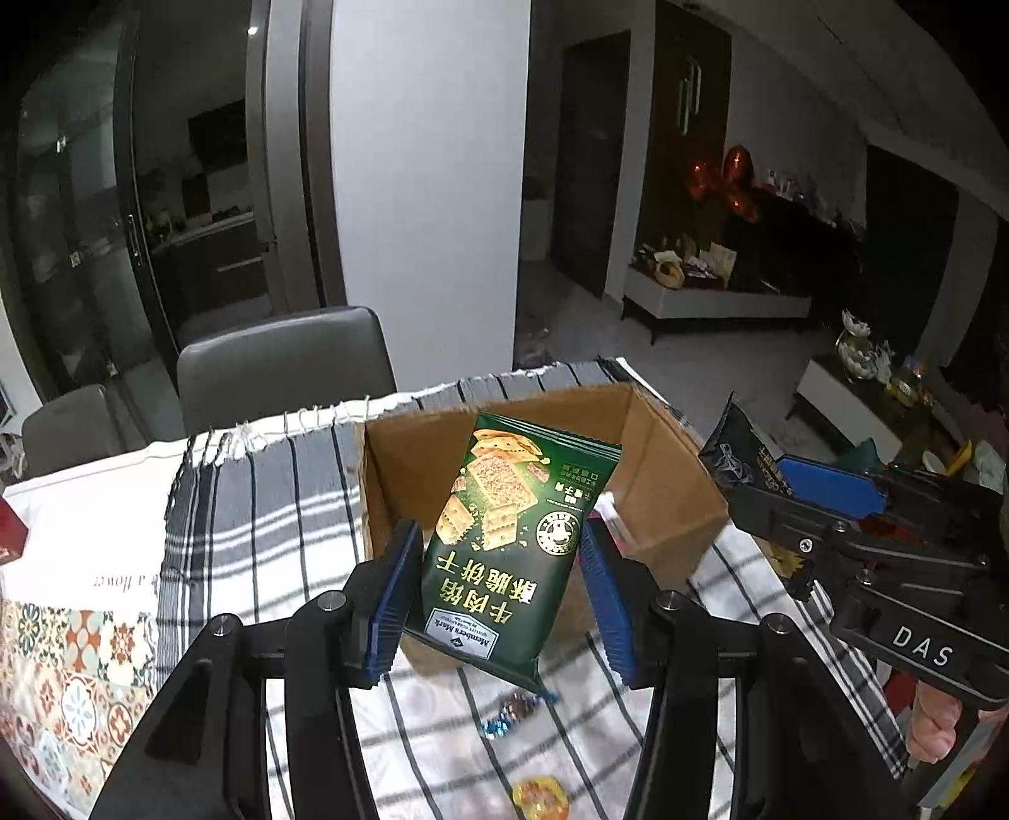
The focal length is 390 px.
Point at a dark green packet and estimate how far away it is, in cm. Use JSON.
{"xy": [499, 556], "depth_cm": 11.3}
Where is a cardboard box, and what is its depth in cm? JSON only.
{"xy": [674, 511], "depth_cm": 29.3}
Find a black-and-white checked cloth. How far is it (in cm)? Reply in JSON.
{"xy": [264, 530], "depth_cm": 35.8}
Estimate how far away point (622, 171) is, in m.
2.04
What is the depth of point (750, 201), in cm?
177.2
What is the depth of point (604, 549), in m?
0.10
